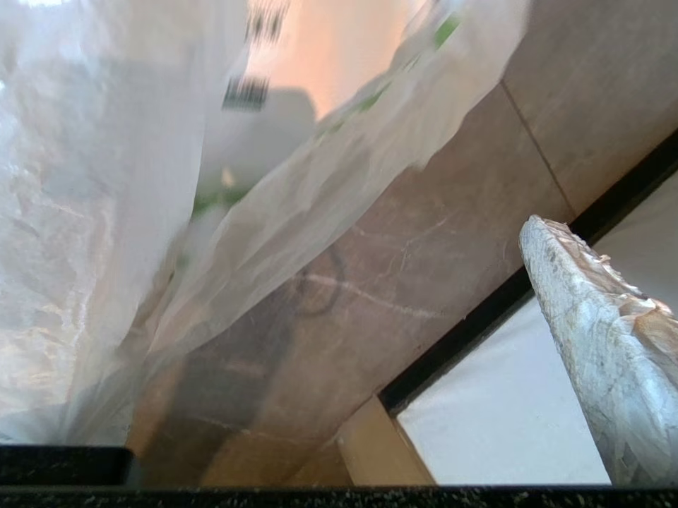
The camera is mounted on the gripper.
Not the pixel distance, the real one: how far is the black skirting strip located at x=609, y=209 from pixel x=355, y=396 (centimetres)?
It's about 42.4 cm.
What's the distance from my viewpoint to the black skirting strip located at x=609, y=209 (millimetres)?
Around 628 mm.
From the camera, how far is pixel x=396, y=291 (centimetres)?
58.6 cm or so.
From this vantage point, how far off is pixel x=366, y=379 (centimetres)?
It's 62.8 cm away.
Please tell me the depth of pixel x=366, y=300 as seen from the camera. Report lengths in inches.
Looks like 22.6 in.
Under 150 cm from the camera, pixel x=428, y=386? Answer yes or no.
yes
